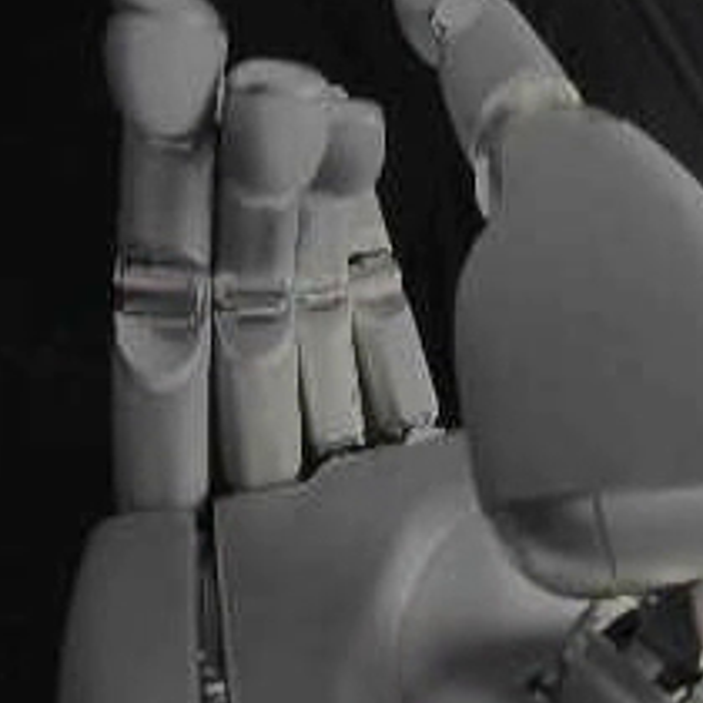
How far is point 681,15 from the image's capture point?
81.6 centimetres

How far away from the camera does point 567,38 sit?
71.6 cm

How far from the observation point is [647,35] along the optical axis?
0.781 meters

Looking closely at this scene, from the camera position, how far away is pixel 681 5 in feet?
2.666
